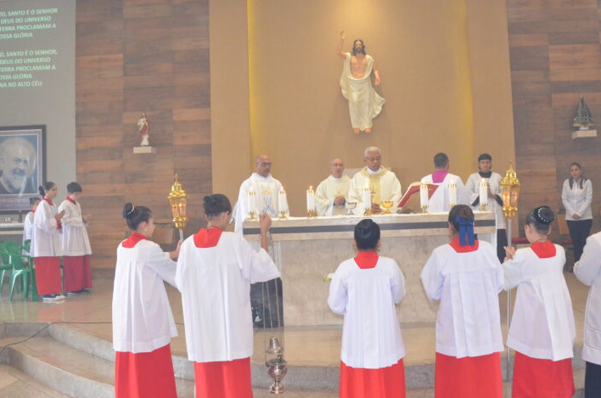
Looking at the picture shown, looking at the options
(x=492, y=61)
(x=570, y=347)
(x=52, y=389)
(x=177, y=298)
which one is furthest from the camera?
(x=492, y=61)

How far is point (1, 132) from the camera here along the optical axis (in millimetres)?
10718

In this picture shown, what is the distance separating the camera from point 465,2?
974cm

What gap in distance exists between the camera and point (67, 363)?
218 inches

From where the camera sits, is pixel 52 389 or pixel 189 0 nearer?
pixel 52 389

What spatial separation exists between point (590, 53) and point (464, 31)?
2031 mm

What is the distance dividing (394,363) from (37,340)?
13.8ft

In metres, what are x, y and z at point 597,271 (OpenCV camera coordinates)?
(1.94, 0.47, 4.01)

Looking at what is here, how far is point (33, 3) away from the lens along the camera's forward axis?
10.8m

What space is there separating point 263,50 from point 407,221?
17.4 feet

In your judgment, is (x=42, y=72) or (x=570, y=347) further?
(x=42, y=72)

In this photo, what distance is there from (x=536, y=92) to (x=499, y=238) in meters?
2.70

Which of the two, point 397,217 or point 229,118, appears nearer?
point 397,217

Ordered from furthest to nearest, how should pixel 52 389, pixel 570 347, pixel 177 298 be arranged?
pixel 177 298 → pixel 52 389 → pixel 570 347

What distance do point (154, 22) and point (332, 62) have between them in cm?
309

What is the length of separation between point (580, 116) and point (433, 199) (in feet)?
14.1

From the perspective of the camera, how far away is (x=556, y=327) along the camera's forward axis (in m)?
3.83

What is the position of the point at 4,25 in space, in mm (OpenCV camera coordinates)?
(-5189, -3043, 10792)

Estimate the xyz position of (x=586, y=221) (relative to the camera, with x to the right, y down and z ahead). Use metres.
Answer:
(4.17, 0.33, 8.94)

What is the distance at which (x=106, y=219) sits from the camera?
34.1 ft

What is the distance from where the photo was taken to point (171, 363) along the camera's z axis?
435 centimetres

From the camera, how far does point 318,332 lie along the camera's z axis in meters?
5.76

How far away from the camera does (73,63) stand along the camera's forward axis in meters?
10.6
